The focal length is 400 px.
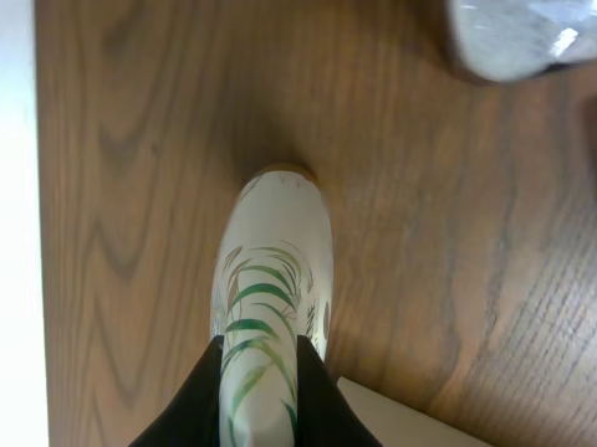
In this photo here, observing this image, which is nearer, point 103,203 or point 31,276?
point 103,203

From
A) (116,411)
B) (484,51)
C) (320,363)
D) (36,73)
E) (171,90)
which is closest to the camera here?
(320,363)

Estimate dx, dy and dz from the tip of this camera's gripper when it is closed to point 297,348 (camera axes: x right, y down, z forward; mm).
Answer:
(10, -9, -10)

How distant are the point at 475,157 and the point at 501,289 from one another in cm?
7.4

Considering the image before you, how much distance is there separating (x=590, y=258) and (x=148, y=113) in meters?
0.262

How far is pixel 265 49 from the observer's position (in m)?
0.225

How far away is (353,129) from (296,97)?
37 millimetres

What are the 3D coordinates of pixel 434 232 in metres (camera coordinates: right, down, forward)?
(0.073, 0.005, 0.228)

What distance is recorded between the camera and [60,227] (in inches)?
12.58

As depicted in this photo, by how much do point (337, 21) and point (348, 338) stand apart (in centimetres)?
18.8

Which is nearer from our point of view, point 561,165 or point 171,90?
point 561,165

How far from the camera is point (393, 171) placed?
0.225 m

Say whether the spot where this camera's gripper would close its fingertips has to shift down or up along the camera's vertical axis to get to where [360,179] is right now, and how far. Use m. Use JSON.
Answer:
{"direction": "up", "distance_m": 0.059}

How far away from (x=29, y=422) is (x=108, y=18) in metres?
0.401

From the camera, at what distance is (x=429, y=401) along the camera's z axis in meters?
0.262

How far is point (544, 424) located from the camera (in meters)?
0.244

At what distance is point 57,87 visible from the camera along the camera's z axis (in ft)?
0.906

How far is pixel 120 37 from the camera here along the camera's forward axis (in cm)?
24.9

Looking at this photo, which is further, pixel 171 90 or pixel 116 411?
pixel 116 411

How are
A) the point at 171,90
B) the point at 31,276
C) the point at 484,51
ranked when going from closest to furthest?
the point at 484,51 < the point at 171,90 < the point at 31,276

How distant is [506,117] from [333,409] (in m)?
0.184

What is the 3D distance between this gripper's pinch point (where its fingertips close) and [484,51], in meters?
0.101

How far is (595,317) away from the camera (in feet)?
0.714

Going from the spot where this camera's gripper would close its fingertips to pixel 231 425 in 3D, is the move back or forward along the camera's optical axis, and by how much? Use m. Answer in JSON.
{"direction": "back", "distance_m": 0.029}

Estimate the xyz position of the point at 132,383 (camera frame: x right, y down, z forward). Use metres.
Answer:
(-0.150, 0.145, 0.350)

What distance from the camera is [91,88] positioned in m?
0.268

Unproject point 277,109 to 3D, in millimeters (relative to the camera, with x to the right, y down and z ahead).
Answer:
(-12, -66, 233)
